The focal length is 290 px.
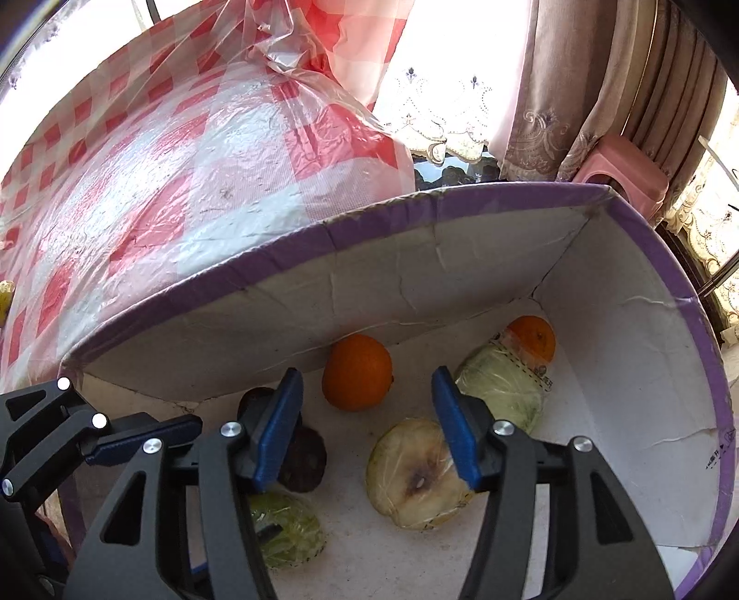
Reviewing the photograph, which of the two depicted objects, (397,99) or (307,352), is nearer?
(307,352)

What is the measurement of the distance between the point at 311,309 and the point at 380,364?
49 millimetres

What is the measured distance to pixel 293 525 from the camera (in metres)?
0.118

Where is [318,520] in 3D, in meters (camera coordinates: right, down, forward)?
(-0.031, 0.135, 0.138)

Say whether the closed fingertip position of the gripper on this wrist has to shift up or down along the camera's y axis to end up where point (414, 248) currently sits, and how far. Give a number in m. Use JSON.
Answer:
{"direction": "up", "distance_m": 0.059}

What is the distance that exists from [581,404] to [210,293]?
235 millimetres

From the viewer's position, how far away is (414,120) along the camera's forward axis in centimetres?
80.9

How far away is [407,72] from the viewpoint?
26.05 inches

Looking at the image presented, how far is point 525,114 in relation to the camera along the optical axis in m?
0.637

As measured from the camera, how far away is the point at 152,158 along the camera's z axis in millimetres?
153

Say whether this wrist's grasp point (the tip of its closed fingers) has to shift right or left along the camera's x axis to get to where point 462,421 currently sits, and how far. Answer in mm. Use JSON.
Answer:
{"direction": "right", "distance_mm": 28}

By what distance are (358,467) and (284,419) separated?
91 mm

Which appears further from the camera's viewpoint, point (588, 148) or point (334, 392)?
point (588, 148)

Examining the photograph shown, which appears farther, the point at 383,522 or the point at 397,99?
the point at 397,99

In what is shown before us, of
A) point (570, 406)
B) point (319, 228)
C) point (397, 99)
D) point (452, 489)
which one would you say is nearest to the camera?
point (319, 228)

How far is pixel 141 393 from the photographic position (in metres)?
0.131

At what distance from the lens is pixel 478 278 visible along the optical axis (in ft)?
0.485

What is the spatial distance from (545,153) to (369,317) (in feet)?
3.090

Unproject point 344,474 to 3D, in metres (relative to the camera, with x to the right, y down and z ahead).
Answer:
(-0.015, 0.106, 0.153)

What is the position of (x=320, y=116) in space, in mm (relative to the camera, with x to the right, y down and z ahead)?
(-26, -104, 131)

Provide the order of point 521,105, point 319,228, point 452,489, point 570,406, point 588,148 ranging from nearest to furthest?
point 319,228
point 452,489
point 570,406
point 588,148
point 521,105

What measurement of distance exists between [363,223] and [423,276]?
0.047m

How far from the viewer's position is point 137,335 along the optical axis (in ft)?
0.302

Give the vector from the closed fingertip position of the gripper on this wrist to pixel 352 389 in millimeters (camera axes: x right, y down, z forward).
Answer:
(-9, 8, 14)

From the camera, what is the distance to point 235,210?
10.6 centimetres

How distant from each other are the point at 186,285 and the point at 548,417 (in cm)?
21.7

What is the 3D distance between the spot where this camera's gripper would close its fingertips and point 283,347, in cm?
5.1
